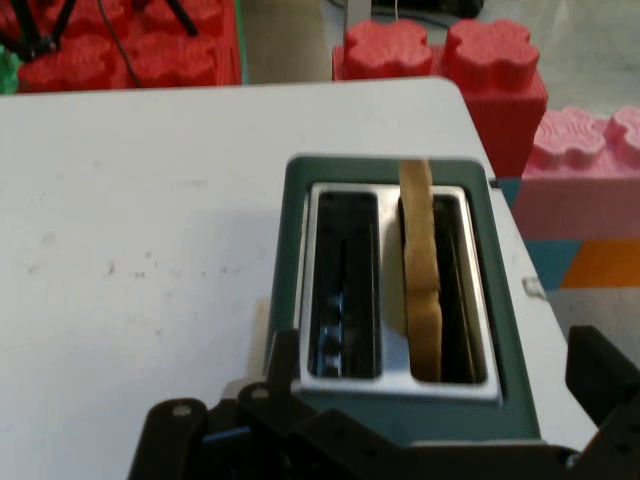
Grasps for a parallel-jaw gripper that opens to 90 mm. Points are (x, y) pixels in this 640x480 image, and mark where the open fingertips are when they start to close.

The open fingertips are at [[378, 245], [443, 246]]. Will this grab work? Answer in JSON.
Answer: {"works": true}

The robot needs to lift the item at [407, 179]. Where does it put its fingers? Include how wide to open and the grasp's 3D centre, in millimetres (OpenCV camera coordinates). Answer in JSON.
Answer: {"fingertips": [[376, 245], [446, 244]], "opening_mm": 36, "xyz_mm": [47, 3, 311]}

